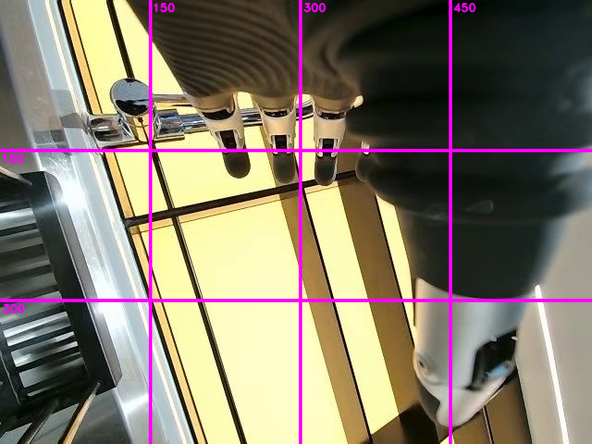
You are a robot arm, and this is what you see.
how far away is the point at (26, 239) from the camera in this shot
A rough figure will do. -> Approximately 28 centimetres.
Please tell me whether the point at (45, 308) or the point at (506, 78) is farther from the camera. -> The point at (45, 308).
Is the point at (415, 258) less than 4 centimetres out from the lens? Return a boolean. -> False
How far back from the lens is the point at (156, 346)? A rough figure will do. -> Approximately 37 centimetres.
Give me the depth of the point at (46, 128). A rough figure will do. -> Approximately 34 centimetres.
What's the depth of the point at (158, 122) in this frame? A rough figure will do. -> Approximately 41 centimetres.
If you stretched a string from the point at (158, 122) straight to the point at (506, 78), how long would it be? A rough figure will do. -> Approximately 46 centimetres.
